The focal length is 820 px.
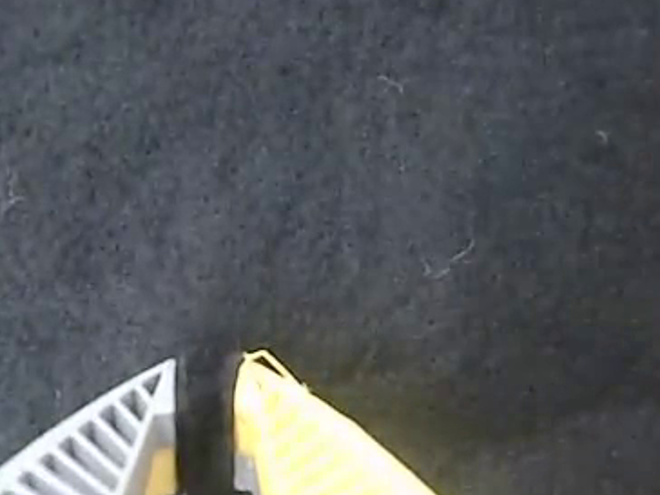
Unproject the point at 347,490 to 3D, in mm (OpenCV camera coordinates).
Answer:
(2, 28, 97)

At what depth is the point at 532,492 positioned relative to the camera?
0.130 meters

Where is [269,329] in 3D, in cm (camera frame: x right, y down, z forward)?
(-0.9, 1.3, 12.9)

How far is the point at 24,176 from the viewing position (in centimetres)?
12.8

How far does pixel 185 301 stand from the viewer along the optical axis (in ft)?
0.421

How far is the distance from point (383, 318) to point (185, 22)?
5.6 cm

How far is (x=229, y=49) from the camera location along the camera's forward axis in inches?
5.15

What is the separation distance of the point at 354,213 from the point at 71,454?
2.21 inches

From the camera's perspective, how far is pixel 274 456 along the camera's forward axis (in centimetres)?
10.4

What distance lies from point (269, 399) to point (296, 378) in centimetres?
1.4

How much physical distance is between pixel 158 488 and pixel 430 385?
0.148 feet

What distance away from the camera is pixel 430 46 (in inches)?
5.23

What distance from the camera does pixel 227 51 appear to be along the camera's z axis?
0.429ft

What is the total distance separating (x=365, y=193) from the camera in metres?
0.131

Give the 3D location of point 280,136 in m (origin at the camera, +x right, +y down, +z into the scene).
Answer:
(-0.008, -0.017, 0.131)

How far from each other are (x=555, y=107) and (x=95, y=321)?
0.079m

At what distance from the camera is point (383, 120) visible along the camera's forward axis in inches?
5.19
